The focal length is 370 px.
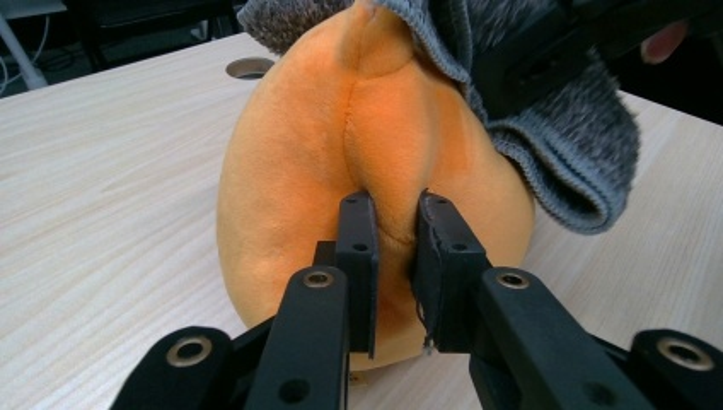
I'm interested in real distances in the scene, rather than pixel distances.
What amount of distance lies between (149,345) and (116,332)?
0.018 meters

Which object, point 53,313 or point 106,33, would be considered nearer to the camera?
point 53,313

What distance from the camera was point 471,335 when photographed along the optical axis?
0.076 meters

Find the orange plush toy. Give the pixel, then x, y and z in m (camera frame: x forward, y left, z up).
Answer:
[341,171], at (0.099, 0.005, 0.009)

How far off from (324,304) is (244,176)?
0.176 ft

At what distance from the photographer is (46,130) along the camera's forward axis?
0.277 metres

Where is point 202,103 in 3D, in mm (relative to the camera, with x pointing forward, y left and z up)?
(316, 137, 87)

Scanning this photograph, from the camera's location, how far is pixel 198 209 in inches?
8.96

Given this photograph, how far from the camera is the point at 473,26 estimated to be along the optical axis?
12.2 centimetres

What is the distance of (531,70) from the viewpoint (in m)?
0.121

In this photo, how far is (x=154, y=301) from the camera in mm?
182

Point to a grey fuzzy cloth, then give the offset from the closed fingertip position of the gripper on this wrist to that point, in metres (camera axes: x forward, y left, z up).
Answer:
[563,154], offset (0.009, -0.058, 0.024)

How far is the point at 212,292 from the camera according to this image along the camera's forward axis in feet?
0.616

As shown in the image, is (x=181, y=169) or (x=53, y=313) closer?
(x=53, y=313)

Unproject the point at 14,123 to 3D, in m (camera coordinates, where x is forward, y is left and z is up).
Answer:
(0.282, 0.266, 0.062)

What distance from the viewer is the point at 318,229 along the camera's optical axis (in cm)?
10.2

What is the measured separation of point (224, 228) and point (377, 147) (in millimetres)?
54

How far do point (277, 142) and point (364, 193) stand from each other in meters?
0.027

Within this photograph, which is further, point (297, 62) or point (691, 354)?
point (297, 62)
